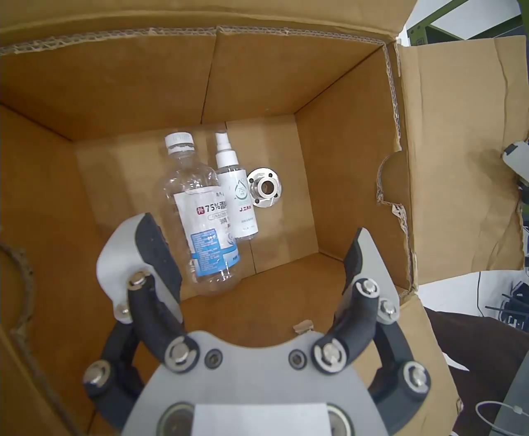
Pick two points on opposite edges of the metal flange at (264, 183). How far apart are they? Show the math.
Actual size ≈ 5.5 cm
Edges: (260, 167), (270, 206)
Size in pixels = sqrt((270 - 260)^2 + (206 - 167)^2) = 40 px
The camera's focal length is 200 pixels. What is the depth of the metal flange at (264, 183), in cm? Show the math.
Distance from the camera = focal length * actual size / size in pixels = 200 * 5.5 / 40 = 27.5 cm
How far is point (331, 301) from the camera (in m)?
0.211
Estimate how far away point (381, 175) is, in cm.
19.7
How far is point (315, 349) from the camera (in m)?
0.058
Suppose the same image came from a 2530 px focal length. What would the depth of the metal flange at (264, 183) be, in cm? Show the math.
Distance from the camera = focal length * actual size / size in pixels = 2530 * 5.5 / 40 = 347.9 cm
